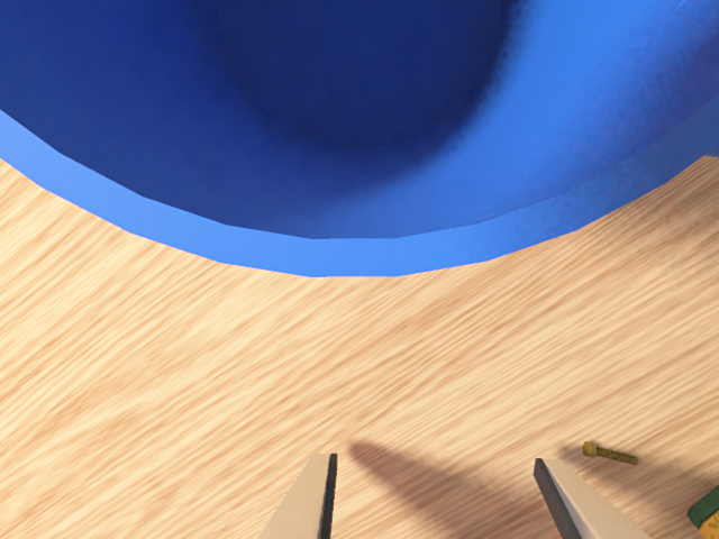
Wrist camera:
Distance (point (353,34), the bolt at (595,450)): 15 cm.
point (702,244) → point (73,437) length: 21 cm.
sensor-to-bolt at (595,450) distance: 16 cm.
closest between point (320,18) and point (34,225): Point (320,18).
